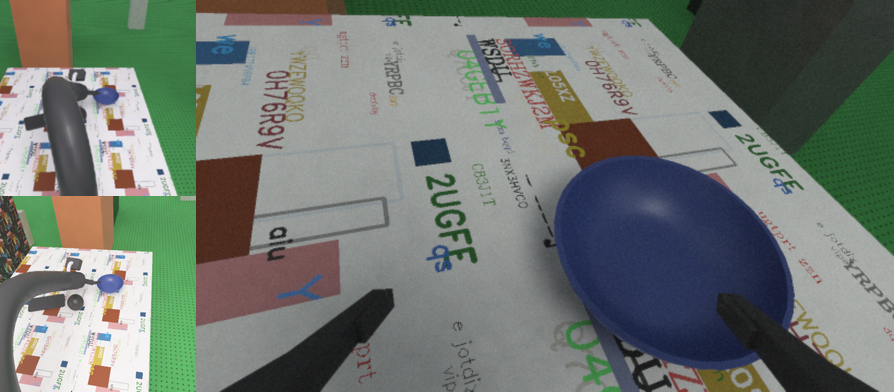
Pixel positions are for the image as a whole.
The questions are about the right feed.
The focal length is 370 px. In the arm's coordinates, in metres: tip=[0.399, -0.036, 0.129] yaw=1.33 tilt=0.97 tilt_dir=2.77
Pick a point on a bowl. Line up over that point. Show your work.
Bowl: at (668, 258)
Spot straight below the gripper: (526, 360)
Gap right in the image ~ 0.076 m
Gap up in the image ~ 0.059 m
Image right, in the arm's axes = (cos(yaw), sin(yaw)) = (cos(1.33), sin(1.33)) = (0.238, 0.971)
Image up, in the arm's axes = (-sin(yaw), cos(yaw)) = (-0.971, 0.238)
Move = gap right * image right + gap up * image up = 0.076 * (0.238, 0.971) + 0.059 * (-0.971, 0.238) = (-0.039, 0.088) m
New position = tip + move = (0.399, -0.036) + (-0.039, 0.088) = (0.360, 0.052) m
Distance to move = sqrt((-0.039)**2 + 0.088**2) = 0.096 m
Lined up to begin with (within 0.02 m)? 0.096 >= 0.02, so no
